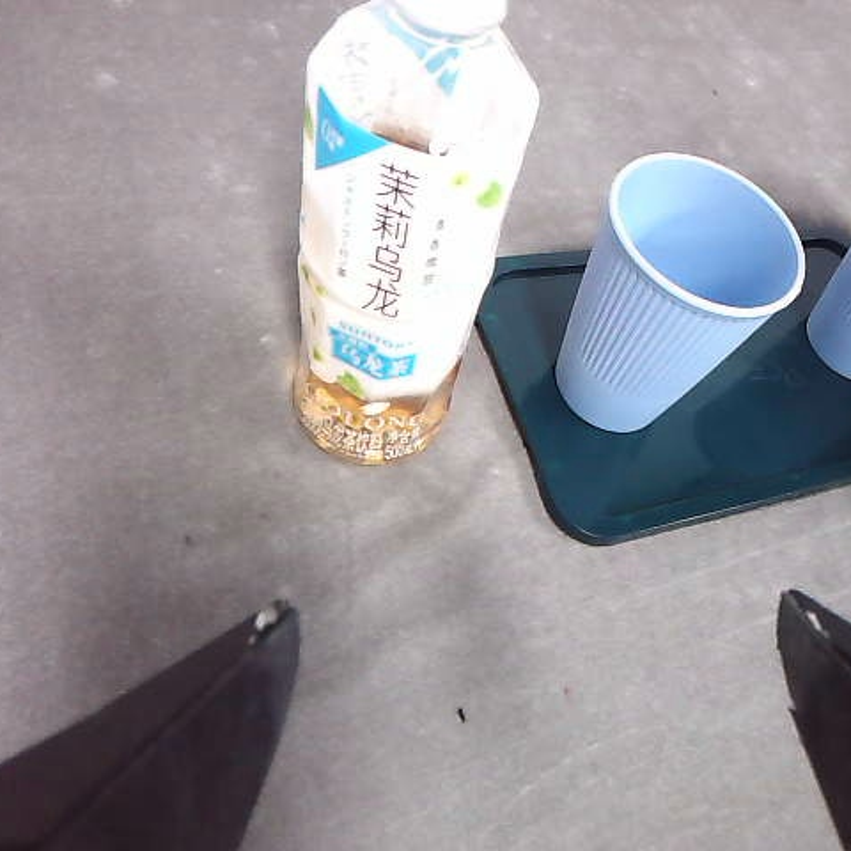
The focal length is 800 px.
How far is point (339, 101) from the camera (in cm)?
21.1
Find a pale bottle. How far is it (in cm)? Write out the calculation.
Location: (401, 229)
Edge pixels: (300, 227), (501, 234)
Size in the image = sqrt((501 - 300)**2 + (234 - 227)**2) = 201 px
True size ~ 6.3 cm
Depth = focal length * true size / size in the image = 800 * 6.3 / 201 = 25.1 cm
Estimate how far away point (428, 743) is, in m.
0.300
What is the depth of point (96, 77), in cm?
42.4
